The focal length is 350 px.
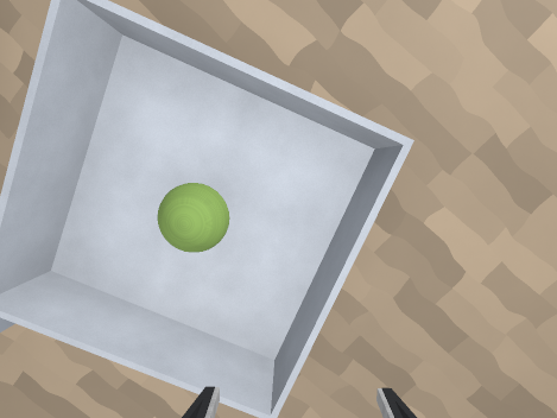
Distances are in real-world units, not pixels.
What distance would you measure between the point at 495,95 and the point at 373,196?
117 mm

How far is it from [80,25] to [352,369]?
0.894 feet

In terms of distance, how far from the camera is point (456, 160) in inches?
9.03

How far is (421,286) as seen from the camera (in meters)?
0.241

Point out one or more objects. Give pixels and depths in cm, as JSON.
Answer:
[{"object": "bin", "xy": [113, 182], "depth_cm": 23.5}, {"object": "ball", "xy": [192, 217], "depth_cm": 19.4}]

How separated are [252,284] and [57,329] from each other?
118 mm

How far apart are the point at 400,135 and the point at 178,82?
0.141 m

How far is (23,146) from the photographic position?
177 millimetres

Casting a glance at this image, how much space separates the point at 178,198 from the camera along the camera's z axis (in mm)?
197

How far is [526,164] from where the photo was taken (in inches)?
8.99

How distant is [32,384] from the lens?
26.1cm

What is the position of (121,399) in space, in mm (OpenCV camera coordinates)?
(-121, 149, 260)

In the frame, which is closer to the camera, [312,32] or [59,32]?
[59,32]

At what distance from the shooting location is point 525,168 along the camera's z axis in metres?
0.229

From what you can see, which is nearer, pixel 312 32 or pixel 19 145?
pixel 19 145

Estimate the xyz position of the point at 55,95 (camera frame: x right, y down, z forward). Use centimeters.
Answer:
(-11.5, -5.8, 18.6)

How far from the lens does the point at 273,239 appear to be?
23.7cm
